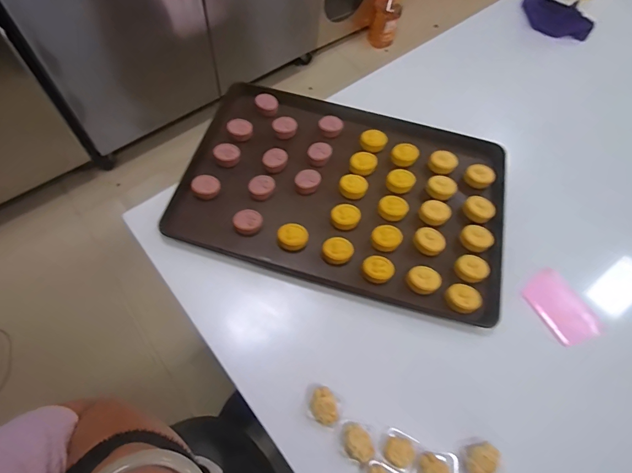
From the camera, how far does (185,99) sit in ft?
5.72

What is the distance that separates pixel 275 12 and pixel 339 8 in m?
0.37

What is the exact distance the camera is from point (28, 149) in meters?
1.43

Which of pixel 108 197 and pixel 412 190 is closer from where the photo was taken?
pixel 412 190

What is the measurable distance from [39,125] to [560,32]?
5.885 ft

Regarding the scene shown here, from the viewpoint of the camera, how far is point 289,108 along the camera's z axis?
81.1 cm

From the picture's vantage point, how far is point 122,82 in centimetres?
167.7

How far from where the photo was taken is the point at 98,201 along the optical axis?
174.2cm

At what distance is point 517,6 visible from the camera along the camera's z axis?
110.2 centimetres

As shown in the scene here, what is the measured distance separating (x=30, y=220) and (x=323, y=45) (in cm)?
176.1

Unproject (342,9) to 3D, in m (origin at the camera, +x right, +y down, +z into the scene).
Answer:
(0.143, -1.243, 2.044)

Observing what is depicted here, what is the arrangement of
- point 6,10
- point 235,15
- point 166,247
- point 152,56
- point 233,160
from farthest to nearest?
point 235,15 > point 152,56 > point 6,10 > point 233,160 > point 166,247

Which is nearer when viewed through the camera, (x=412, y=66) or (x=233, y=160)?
(x=233, y=160)

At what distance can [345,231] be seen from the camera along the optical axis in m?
0.70

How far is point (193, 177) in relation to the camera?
706 millimetres

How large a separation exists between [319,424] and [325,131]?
55.7 centimetres

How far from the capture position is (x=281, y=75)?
1.97m

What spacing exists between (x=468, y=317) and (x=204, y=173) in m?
0.55

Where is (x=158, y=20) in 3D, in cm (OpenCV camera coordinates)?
(-66.6, -91.6, 153.8)

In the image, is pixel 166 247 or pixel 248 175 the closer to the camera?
pixel 166 247

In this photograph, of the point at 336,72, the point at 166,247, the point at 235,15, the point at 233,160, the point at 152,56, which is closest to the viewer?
the point at 166,247

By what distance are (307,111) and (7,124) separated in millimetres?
1288

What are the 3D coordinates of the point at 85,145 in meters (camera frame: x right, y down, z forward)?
(-0.975, -0.385, 1.513)
